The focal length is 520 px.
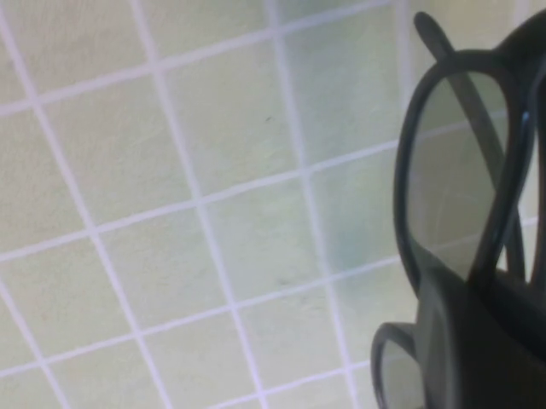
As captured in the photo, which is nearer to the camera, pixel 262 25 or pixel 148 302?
pixel 262 25

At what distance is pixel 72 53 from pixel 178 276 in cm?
8.5

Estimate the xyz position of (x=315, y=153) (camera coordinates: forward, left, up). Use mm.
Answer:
(178, -15, 21)

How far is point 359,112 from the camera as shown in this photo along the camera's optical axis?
17.4 centimetres

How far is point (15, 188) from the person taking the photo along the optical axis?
0.174 meters

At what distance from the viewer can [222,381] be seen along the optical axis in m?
0.219

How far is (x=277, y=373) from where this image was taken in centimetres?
22.1

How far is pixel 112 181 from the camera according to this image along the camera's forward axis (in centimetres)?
17.6

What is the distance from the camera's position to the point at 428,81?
0.560 ft

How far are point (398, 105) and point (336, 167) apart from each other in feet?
0.096

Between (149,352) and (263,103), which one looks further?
(149,352)

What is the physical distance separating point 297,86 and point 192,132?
0.037 m

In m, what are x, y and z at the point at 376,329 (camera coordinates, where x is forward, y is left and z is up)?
(0.216, -0.044, -0.047)

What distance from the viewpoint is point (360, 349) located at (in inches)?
8.66

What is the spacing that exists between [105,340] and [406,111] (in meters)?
0.142

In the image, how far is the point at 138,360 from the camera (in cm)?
20.9

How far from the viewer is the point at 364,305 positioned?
21.0cm

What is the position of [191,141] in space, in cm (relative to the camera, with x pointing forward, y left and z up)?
(17.2, 2.7, 2.5)

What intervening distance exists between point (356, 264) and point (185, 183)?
0.073 metres
